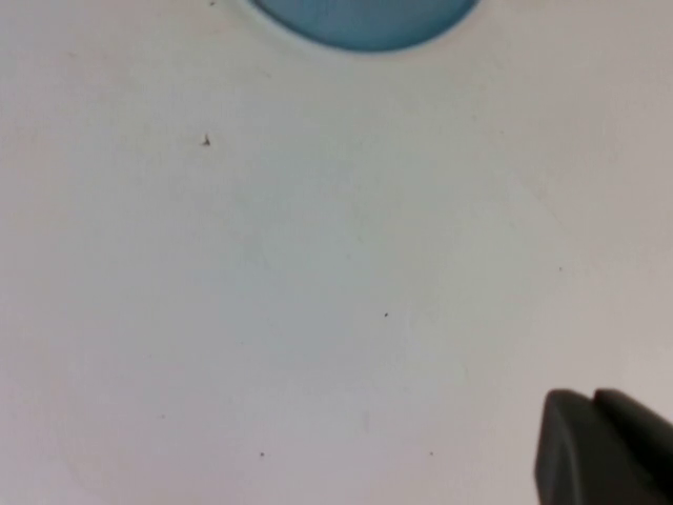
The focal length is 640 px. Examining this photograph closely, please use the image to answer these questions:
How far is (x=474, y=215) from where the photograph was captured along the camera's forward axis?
393 mm

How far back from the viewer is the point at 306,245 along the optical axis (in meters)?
0.362

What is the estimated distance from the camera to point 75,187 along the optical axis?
12.94 inches

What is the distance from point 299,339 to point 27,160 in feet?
0.549

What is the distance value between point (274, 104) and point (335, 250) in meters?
0.089

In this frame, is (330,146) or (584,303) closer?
(330,146)

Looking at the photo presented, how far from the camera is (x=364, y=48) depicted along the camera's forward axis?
1.227ft

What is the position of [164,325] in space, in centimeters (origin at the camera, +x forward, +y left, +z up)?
(33.8, 9.0, -3.1)

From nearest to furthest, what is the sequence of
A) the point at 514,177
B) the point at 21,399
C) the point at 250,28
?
the point at 21,399, the point at 250,28, the point at 514,177

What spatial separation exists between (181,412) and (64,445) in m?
0.058

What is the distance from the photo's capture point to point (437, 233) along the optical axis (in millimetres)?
385

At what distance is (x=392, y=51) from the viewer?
0.379 metres

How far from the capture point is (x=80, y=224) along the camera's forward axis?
1.078ft

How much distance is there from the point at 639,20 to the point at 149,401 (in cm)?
39.6

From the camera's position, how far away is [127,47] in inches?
13.35

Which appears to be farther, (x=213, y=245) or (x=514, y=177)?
(x=514, y=177)

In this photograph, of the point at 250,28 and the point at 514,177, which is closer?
the point at 250,28

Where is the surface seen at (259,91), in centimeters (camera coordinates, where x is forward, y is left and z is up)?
(35.8, 4.2, 9.8)

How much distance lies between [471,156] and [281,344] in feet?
0.539

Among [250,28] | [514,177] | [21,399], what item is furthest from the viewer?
[514,177]

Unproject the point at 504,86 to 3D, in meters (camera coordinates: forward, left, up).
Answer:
(0.402, -0.106, 0.112)

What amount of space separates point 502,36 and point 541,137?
6.8cm

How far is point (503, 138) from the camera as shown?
40.1cm
